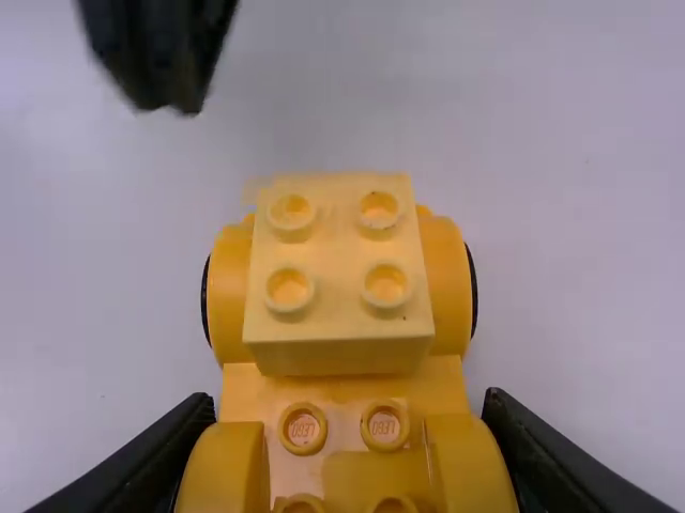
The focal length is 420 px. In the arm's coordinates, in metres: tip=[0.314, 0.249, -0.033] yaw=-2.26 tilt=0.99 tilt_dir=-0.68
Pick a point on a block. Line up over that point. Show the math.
Block: at (338, 299)
Spot straight below the gripper: (346, 415)
Error right in the picture ≈ -0.001 m
Error up in the picture ≈ 0.014 m
Picture right, in the arm's axes = (cos(yaw), sin(yaw)) = (cos(-2.26), sin(-2.26)) = (-0.636, -0.772)
Picture up, in the arm's axes = (-sin(yaw), cos(yaw)) = (0.772, -0.636)
Move = error right × picture right + error up × picture up = -0.001 × (-0.636, -0.772) + 0.014 × (0.772, -0.636) = (0.011, -0.008) m
Target = tip + move = (0.314, 0.249) + (0.011, -0.008) = (0.325, 0.241) m
Distance to move = √(0.011² + (-0.008)²) = 0.014 m
Lined up to begin with (within 0.02 m)? 0.014 < 0.02, so yes
